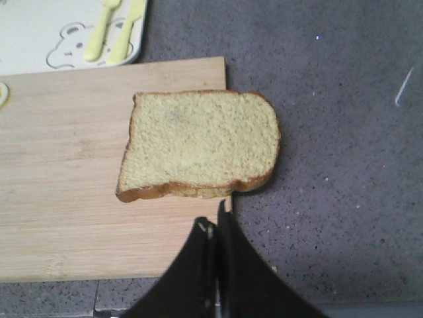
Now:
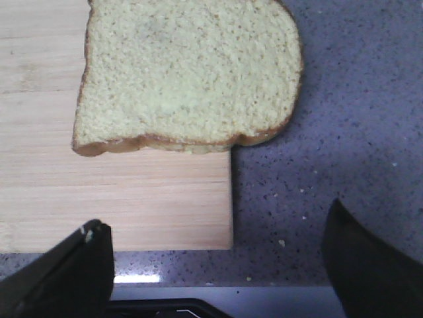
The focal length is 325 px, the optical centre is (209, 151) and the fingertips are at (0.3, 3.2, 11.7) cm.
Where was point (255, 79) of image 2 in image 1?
[247, 144]
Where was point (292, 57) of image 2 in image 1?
[272, 130]
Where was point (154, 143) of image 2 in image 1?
[175, 189]
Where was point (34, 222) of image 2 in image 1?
[80, 253]
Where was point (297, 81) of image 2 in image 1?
[277, 145]
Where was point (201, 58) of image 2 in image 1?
[209, 132]
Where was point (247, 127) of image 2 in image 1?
[242, 175]
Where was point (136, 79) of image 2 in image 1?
[164, 146]
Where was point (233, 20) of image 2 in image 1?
[231, 108]
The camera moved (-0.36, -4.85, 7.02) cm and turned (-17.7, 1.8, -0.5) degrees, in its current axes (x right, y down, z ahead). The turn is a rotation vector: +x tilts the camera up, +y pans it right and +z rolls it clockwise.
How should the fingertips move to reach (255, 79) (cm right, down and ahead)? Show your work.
Same point in image 1: (247, 144)
Lens distortion: small
With the camera's turn undone = (247, 144) rotated by (17.7, -1.8, 0.5) degrees = (239, 40)
Disparity in y = 40 − 79 = -39 px
Pixels from centre = 40 − 151 = -111 px
Depth = (focal length × move down − pixels from centre × move ahead) ÷ disparity = (325 × (-4.85) − (-111) × 7.02) ÷ (-39) = (-1576.25 − (-779.22)) ÷ (-39) = -797.03 ÷ (-39) = 20.4 cm
Right of the camera = (x − centre x) × depth ÷ focal length = (255 − 209) × 20.4 ÷ 325 = 2.9 cm
Down from the camera = (y − centre y) × depth ÷ focal length = (79 − 151) × 20.4 ÷ 325 = -4.5 cm
From the fingertips = (right, down, depth) − fingertips = (2.9, -4.5, 20.4) − (0.3, 3.2, 11.7) = (2.6, -7.7, 8.7) cm
Between the fingers? no
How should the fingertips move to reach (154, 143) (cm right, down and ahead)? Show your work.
Same point in image 1: (175, 189)
Lens distortion: small
With the camera's turn undone = (175, 189) rotated by (17.7, -1.8, 0.5) degrees = (164, 87)
Disparity in y = 87 − 143 = -56 px
Pixels from centre = 87 − 151 = -64 px
Depth = (focal length × move down − pixels from centre × move ahead) ÷ disparity = (325 × (-4.85) − (-64) × 7.02) ÷ (-56) = (-1576.25 − (-449.28)) ÷ (-56) = -1126.97 ÷ (-56) = 20.1 cm
Right of the camera = (x − centre x) × depth ÷ focal length = (154 − 209) × 20.1 ÷ 325 = -3.4 cm
Down from the camera = (y − centre y) × depth ÷ focal length = (143 − 151) × 20.1 ÷ 325 = -0.5 cm
From the fingertips = (right, down, depth) − fingertips = (-3.4, -0.5, 20.1) − (0.3, 3.2, 11.7) = (-3.7, -3.7, 8.4) cm
Between the fingers? no
